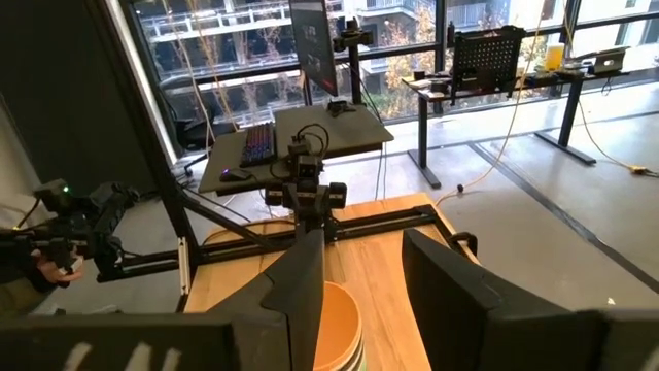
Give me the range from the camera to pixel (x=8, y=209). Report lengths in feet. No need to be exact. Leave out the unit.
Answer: 5
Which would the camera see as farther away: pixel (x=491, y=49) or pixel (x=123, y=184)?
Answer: pixel (x=491, y=49)
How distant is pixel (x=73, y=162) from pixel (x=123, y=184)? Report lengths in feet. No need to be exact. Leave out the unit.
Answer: 7
